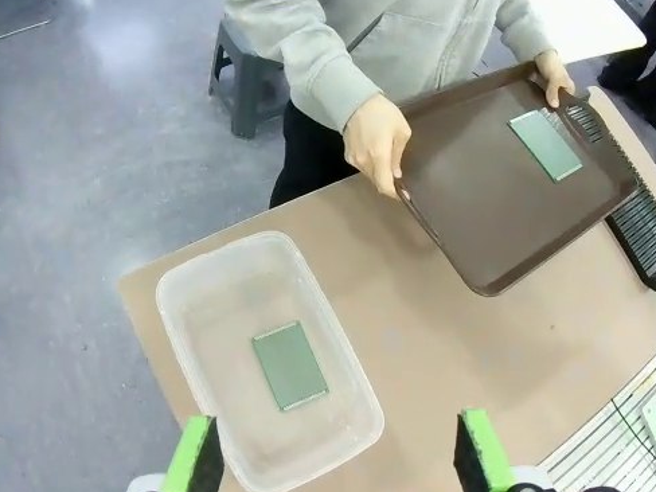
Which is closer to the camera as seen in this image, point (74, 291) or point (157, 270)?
point (157, 270)

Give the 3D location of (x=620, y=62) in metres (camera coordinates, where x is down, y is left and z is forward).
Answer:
(-1.037, -1.592, 2.197)

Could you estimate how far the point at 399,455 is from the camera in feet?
2.23

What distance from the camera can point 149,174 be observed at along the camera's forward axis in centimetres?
172.7

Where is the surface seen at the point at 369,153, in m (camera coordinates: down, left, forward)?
(-0.110, -0.048, 0.569)

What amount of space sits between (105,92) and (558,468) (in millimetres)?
2052

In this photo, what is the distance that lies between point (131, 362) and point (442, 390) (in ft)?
3.69

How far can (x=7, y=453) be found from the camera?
4.181ft

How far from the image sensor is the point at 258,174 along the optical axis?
71.00 inches

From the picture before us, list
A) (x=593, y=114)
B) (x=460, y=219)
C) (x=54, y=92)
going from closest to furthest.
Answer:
(x=460, y=219)
(x=593, y=114)
(x=54, y=92)

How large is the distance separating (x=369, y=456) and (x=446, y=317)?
0.26 m

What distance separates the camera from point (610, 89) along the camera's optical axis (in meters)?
2.37

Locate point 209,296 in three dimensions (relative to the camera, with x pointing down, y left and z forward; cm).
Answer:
(7.6, 18.2, 72.2)

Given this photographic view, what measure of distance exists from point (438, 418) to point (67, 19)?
2380 mm

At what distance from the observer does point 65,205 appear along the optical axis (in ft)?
5.34

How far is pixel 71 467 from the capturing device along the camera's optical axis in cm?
131.0

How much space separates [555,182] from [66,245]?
1572mm

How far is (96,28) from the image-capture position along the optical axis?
1.97m

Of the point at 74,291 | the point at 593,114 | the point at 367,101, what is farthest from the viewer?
the point at 74,291

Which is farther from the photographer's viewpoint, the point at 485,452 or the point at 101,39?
the point at 101,39

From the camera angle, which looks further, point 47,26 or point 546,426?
point 47,26

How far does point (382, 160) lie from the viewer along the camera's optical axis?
56.0cm

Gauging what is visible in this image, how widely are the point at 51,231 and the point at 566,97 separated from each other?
166.2 centimetres
